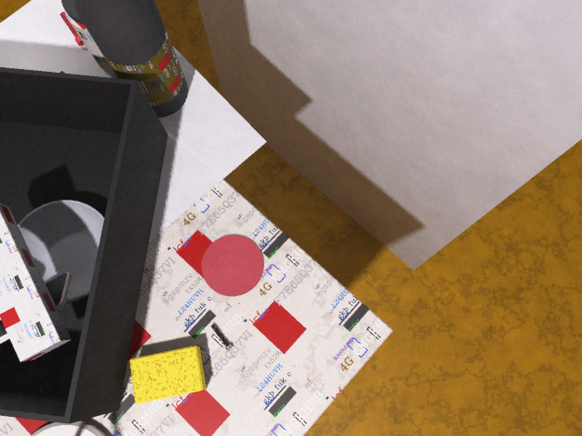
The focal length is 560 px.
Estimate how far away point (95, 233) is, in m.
0.801
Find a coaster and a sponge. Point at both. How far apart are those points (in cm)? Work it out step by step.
Coaster: pixel (232, 265), depth ~ 79.6 cm
Sponge: pixel (167, 374), depth ~ 72.8 cm
Gap across the image ~ 15.6 cm
Depth gap = 79.6 - 72.8 = 6.8 cm
Distance = sqrt(gap across the image**2 + depth gap**2) = sqrt(15.6**2 + 6.8**2) = 17.0 cm
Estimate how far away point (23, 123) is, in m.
0.852
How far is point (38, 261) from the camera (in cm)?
79.3
